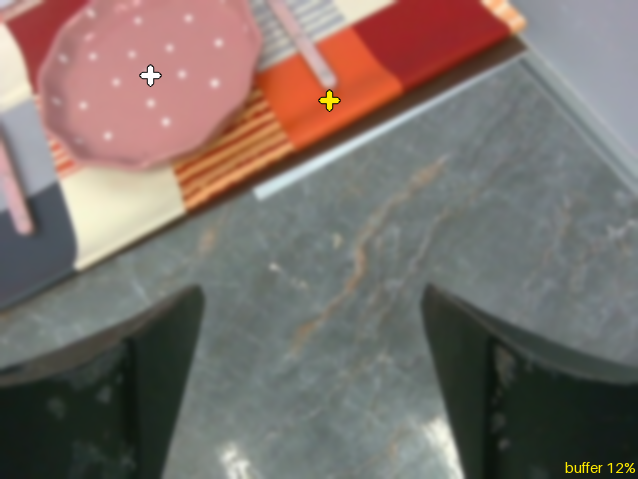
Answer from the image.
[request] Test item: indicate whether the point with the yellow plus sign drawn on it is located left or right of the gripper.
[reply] Right
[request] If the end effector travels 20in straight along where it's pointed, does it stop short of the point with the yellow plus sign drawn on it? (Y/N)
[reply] N
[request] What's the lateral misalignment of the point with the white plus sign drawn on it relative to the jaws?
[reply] Left: 5.5in
